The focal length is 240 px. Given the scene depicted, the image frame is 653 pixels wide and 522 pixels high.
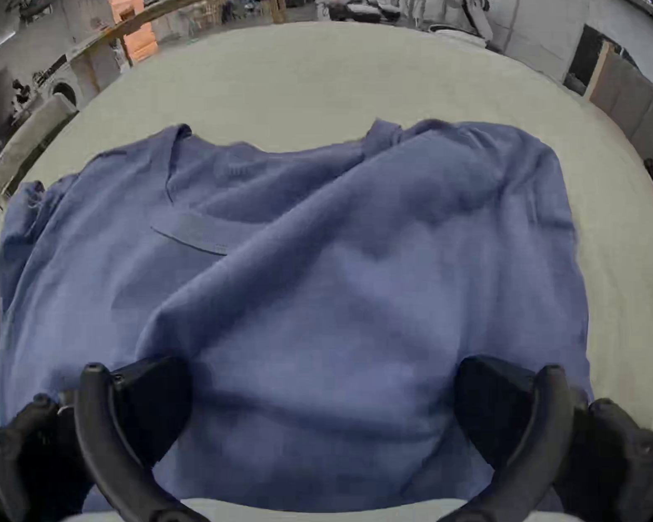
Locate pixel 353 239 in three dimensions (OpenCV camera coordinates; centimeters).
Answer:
(1.4, -1.2, 12.4)

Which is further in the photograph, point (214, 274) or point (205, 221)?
point (205, 221)

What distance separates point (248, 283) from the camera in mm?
111

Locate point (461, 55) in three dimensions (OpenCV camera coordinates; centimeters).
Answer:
(29.8, -43.5, 32.3)

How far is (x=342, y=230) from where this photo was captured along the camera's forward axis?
0.406 feet

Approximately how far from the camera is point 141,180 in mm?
141

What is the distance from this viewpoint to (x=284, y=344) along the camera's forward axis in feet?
0.362

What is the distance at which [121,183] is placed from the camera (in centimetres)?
13.9

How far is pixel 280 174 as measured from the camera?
13.4 cm

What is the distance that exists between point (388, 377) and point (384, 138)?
0.481 ft

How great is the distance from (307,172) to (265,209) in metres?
0.033

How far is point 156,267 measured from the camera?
98mm

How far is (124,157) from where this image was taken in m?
0.152

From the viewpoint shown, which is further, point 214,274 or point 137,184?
point 137,184

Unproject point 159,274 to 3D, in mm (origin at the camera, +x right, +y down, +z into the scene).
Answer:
(-81, 8, 97)

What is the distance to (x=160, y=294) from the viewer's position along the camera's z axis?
0.309 ft

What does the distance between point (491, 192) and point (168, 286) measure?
0.202 meters

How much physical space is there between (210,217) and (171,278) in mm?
47

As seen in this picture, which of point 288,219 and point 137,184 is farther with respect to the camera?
point 137,184

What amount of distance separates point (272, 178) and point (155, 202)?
0.088m

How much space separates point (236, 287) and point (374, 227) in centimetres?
7.8
